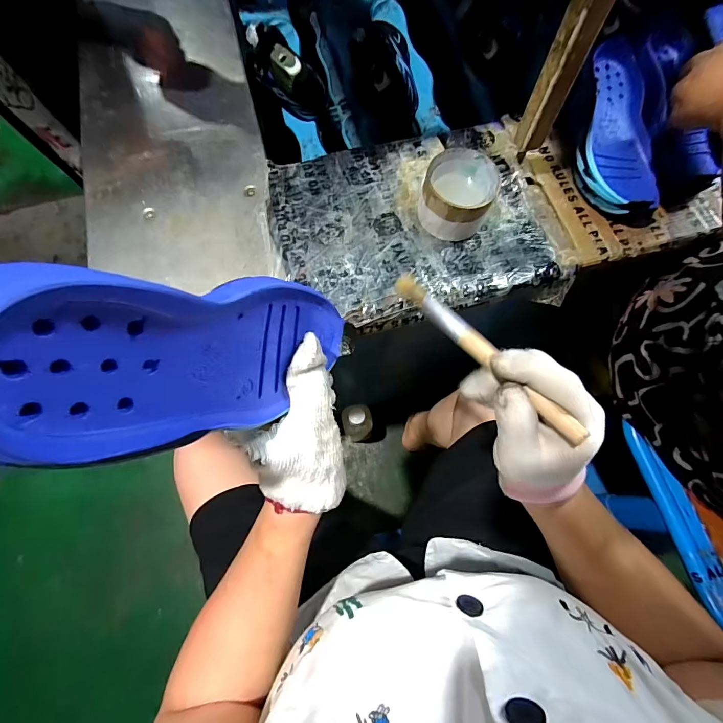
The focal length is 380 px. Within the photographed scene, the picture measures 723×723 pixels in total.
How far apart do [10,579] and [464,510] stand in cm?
111.8

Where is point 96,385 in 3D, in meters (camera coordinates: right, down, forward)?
(-0.100, 0.009, 0.143)

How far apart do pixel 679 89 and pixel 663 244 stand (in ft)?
0.494

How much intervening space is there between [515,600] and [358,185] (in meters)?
0.439

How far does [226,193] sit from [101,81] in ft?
0.839

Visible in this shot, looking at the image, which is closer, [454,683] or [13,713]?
[454,683]

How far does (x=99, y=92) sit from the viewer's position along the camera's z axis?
506mm

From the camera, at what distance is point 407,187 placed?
45.6 centimetres

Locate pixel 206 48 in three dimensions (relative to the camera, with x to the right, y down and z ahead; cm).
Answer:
(-21.6, -43.7, 52.8)

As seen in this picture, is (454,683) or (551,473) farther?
(551,473)

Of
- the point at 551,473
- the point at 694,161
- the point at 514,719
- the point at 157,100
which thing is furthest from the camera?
the point at 157,100

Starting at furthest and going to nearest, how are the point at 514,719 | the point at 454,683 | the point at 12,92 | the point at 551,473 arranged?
the point at 12,92 > the point at 551,473 > the point at 454,683 > the point at 514,719

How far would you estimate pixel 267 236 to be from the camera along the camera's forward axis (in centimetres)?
44.8

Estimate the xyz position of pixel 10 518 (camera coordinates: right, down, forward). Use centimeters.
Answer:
(-87.8, 39.2, 94.7)

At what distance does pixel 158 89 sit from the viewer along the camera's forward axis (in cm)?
50.7

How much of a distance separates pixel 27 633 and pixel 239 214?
3.683ft

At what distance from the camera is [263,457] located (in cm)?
22.7

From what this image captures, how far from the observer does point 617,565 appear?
10.82 inches

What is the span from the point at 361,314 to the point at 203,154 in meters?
0.303

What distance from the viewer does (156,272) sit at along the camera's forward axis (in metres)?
0.432

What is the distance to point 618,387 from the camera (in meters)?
0.500

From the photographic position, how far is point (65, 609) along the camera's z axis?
3.031ft

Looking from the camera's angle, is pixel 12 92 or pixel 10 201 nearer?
pixel 12 92
